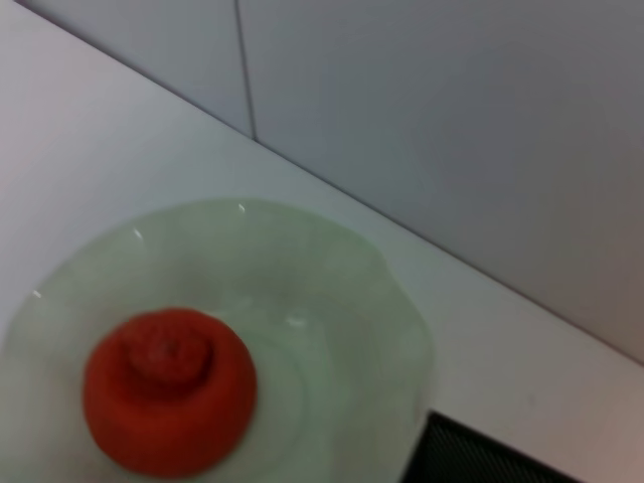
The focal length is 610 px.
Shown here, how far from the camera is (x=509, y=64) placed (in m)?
0.293

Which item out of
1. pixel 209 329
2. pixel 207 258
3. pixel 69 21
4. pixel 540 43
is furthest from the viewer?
pixel 69 21

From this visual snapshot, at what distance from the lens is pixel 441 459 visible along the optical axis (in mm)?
231

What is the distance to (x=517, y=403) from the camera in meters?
0.345

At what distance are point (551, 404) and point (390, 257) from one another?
0.136 metres

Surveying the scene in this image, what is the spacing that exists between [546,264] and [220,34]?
10.94 inches

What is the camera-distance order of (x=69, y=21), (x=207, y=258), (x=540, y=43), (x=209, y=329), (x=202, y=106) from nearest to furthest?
(x=540, y=43), (x=209, y=329), (x=207, y=258), (x=202, y=106), (x=69, y=21)

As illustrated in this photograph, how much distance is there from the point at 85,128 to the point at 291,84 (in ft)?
0.667

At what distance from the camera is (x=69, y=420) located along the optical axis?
12.57 inches

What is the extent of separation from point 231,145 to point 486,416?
290mm

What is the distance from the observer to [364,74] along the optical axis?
0.366 metres

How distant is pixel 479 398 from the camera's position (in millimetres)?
348

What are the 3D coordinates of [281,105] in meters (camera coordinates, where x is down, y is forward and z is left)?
(-0.101, 0.445, 0.035)

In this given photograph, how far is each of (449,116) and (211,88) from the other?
0.235 meters

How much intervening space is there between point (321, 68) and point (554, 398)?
24.3cm

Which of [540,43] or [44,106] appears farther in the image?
[44,106]

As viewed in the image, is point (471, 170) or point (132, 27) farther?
point (132, 27)

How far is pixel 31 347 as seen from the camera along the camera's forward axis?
32.1cm

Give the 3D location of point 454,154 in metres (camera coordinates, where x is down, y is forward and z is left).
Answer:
(-0.052, 0.355, -0.073)

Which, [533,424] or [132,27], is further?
[132,27]

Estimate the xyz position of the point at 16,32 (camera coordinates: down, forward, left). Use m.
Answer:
(-0.212, 0.619, 0.315)

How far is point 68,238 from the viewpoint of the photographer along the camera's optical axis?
43.4cm

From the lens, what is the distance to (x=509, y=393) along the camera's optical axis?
0.349 metres
